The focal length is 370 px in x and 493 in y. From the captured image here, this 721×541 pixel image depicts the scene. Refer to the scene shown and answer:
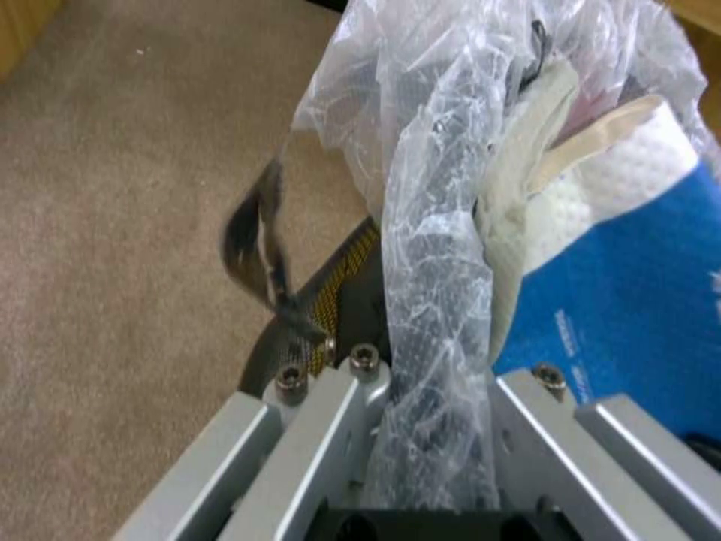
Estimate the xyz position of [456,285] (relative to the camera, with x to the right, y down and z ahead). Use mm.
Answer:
(27, 3, 104)

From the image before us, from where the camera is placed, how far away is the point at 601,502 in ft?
0.205

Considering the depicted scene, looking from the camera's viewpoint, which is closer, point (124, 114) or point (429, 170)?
point (429, 170)

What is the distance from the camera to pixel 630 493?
6.4 cm

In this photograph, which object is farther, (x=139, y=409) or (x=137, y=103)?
(x=137, y=103)

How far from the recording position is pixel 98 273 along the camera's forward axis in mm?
496

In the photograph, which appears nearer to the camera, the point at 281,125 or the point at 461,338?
the point at 461,338

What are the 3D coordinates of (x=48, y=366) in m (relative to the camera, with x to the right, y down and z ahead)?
(-0.371, 0.083, 0.430)

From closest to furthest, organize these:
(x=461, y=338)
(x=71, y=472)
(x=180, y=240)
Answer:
(x=461, y=338) < (x=71, y=472) < (x=180, y=240)

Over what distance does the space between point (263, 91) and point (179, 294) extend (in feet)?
1.287

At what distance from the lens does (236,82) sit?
746 mm

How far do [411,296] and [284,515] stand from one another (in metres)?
0.060

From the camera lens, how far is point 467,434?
9.7 centimetres

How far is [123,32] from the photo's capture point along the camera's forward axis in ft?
2.352

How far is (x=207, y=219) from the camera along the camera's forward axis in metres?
0.587

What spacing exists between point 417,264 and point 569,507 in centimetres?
5.8

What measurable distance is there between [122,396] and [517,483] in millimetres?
486

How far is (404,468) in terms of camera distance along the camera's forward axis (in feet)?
0.329

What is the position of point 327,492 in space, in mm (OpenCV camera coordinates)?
(-7, 34, 76)

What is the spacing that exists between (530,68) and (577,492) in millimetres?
95

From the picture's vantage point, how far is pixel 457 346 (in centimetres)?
10.1

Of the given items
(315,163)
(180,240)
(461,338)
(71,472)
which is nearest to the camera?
(461,338)

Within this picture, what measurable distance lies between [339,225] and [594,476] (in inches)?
24.20
